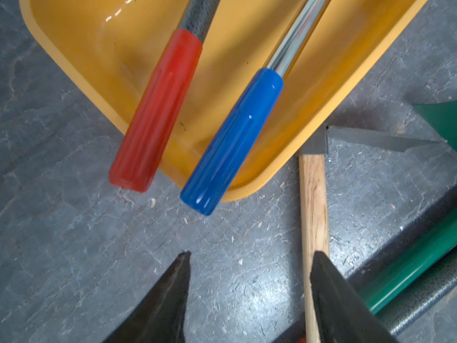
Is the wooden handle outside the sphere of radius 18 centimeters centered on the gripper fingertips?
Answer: No.
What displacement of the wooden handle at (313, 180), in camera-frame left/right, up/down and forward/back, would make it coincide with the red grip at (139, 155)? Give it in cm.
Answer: 13.1 centimeters left, 2.4 centimeters up, 7.2 centimeters back.
